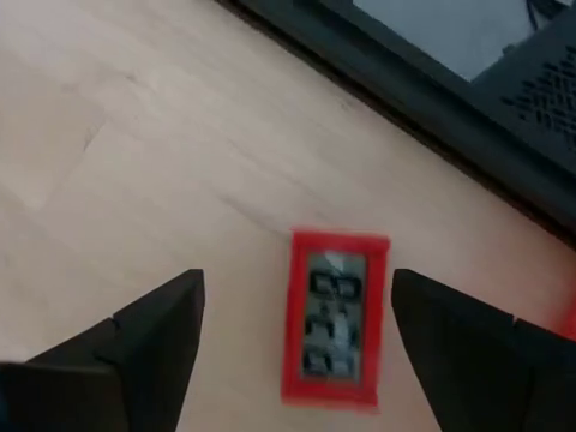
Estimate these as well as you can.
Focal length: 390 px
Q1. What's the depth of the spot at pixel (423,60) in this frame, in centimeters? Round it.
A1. 14 cm

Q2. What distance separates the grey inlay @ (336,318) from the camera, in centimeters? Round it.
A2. 14 cm

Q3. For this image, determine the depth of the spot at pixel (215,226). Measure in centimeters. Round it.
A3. 15 cm

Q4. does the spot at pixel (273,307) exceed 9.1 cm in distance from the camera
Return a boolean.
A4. true

